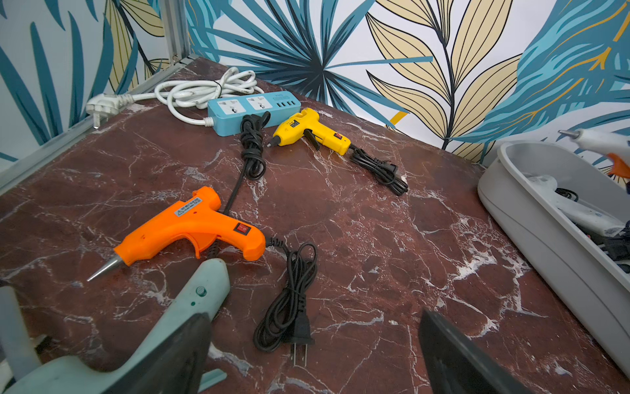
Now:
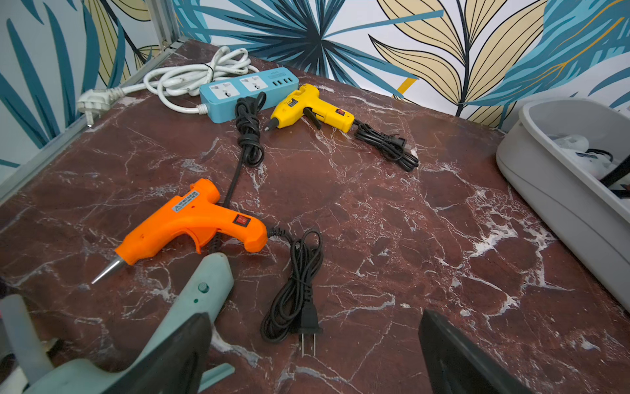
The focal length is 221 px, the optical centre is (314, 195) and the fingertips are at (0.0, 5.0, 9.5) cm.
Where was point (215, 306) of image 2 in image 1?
[211, 310]
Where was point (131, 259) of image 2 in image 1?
[130, 259]
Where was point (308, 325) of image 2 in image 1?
[301, 335]
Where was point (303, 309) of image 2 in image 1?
[297, 319]
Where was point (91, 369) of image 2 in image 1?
[80, 367]
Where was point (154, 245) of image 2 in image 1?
[153, 247]
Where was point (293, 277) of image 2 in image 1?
[288, 287]
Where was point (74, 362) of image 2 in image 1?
[64, 359]
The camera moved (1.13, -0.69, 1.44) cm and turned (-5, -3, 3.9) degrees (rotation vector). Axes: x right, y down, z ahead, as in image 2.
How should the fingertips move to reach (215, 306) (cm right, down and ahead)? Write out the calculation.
Same point in image 1: (211, 310)
Lens distortion: small, but non-square pixels can throw off triangulation
Depth ≈ 18.8 cm
Right of the camera ≈ -8.4 cm
Down from the camera ≈ 8.8 cm
From the fingertips = (right, down, depth) − fingertips = (-8.4, 8.8, 18.8) − (0.0, 5.0, 9.5) = (-8.4, 3.8, 9.3) cm
Would closing now pinch that exact spot? no
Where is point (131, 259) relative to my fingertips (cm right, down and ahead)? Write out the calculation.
Same point in image 1: (130, 259)
Lens distortion: small
With the camera's turn undone = (130, 259) rotated by (5, 3, -3.9) degrees = (156, 248)
Parallax in x = 156 − 131 = 25 px
Pixels from centre = 156 − 314 = -158 px
Depth = (focal length × move right − pixels from centre × move ahead) / parallax = (221 × 1.13 − (-158) × 1.44) / 25 = (249.73 − (-227.52)) / 25 = 477.25 / 25 = 19.1 cm
Right of the camera ≈ -15.8 cm
Down from the camera ≈ 5.1 cm
From the fingertips = (right, down, depth) − fingertips = (-15.8, 5.1, 19.1) − (0.0, 5.0, 9.5) = (-15.8, 0.1, 9.6) cm
Would closing now pinch that exact spot? no
